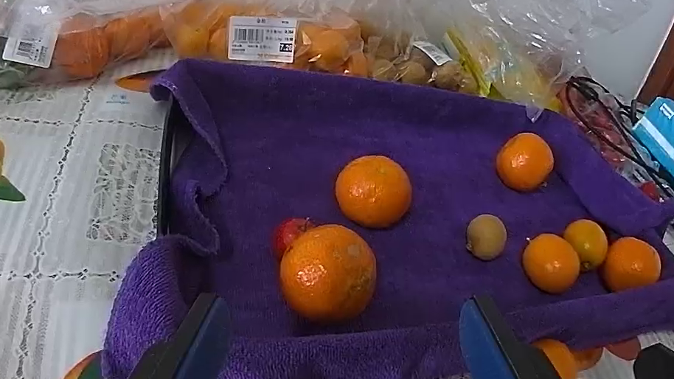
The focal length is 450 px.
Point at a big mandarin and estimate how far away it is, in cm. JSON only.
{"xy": [329, 268], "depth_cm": 17.6}
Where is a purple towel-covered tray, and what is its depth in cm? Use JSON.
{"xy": [268, 135], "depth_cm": 29.1}
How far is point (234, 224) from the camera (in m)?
0.23
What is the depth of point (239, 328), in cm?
18.1
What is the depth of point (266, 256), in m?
0.22
